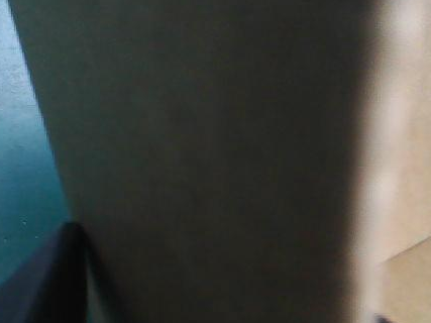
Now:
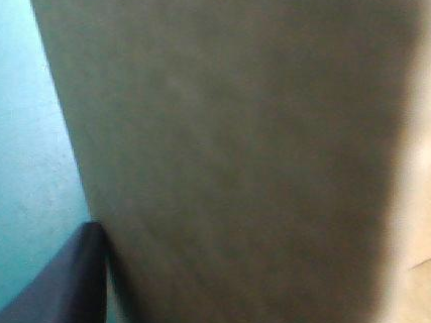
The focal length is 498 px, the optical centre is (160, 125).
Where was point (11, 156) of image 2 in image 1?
[18, 106]
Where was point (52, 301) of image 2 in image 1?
on the gripper
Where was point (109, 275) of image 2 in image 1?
on the gripper
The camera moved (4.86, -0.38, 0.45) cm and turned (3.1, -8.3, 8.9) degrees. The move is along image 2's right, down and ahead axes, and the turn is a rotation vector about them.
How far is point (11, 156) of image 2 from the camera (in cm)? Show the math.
In image 1: (18, 106)
Lens distortion: small
Without the rotation = (18, 106) rotated by (-3.1, 8.3, -8.9) degrees = (94, 149)
Parallax in x = 94 - 11 = 83 px
Pixels from centre = 94 - 160 = -66 px
Depth = (focal length * move right - pixels from centre * move ahead) / parallax = (498 * 4.86 - (-66) * 0.45) / 83 = (2420.28 - (-29.7)) / 83 = 2449.98 / 83 = 29.5 cm
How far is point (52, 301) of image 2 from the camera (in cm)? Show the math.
In image 1: it moves with the camera, so can't triangulate
Estimated depth ~ 8.2 cm
